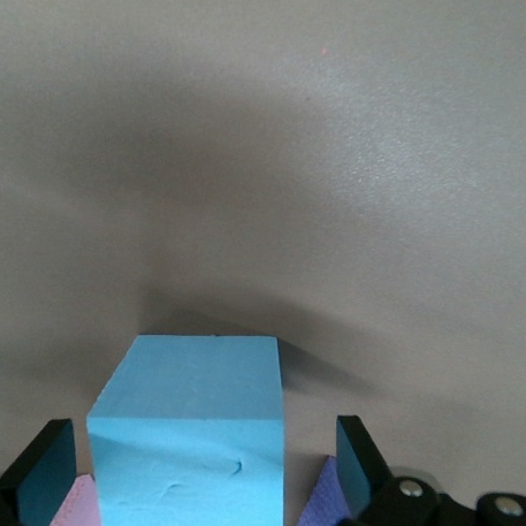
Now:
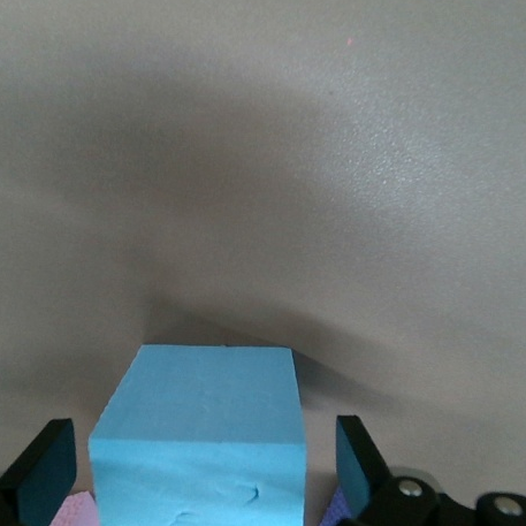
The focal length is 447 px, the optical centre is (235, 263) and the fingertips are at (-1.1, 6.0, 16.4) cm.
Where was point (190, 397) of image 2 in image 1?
[180, 381]
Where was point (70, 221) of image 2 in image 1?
[70, 221]
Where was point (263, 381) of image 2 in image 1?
[248, 366]
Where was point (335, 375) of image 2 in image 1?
[318, 362]
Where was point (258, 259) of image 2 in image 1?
[244, 253]
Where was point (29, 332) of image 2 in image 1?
[32, 323]
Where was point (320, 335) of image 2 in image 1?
[303, 324]
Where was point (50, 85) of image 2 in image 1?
[48, 95]
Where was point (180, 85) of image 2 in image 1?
[168, 93]
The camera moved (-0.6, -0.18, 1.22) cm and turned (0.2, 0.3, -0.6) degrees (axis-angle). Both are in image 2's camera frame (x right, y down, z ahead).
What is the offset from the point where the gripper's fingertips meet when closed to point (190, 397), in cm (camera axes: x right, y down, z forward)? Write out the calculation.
Same point in image 1: (180, 381)
Lens distortion: small
Without the rotation = (180, 381) rotated by (-0.2, -0.3, 0.6) degrees = (176, 382)
Disparity in y = 382 - 397 = -15 px
Pixels from centre = 382 - 263 = 119 px
Depth = (focal length × move down - pixels from centre × move ahead) / disparity = (447 × (-0.18) - 119 × 1.22) / (-15) = (-80.46 - 145.18) / (-15) = -225.64 / (-15) = 15.0 cm
Right of the camera = (x - centre x) × depth / focal length = (190 - 235) × 15.0 / 447 = -1.5 cm
Down from the camera = (y - centre y) × depth / focal length = (397 - 263) × 15.0 / 447 = 4.5 cm
Offset = (right, down, depth) - fingertips = (-1.5, 4.5, 15.0) - (-1.1, 6.0, 16.4) = (-0.4, -1.5, -1.4) cm
Between the fingers? maybe
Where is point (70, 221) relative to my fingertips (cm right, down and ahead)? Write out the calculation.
Same point in image 1: (70, 221)
Lens distortion: small
Without the rotation = (70, 221) rotated by (-0.2, -0.3, 0.6) degrees = (68, 221)
Disparity in x = 68 - 70 = -2 px, too small to triangulate
Depth ≈ 16.5 cm
Right of the camera = (x - centre x) × depth / focal length = (70 - 235) × 16.5 / 447 = -6.1 cm
Down from the camera = (y - centre y) × depth / focal length = (221 - 263) × 16.5 / 447 = -1.6 cm
Offset = (right, down, depth) - fingertips = (-6.1, -1.6, 16.5) - (-1.1, 6.0, 16.4) = (-5.0, -7.6, 0.1) cm
Between the fingers? no
